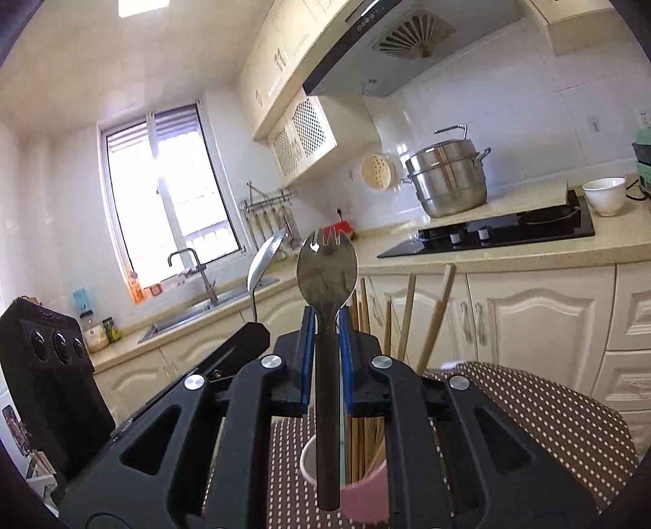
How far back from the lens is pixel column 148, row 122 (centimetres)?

130.7 centimeters

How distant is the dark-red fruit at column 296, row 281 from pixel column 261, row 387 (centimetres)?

Not in the image

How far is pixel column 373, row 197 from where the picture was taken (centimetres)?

147.3 centimeters

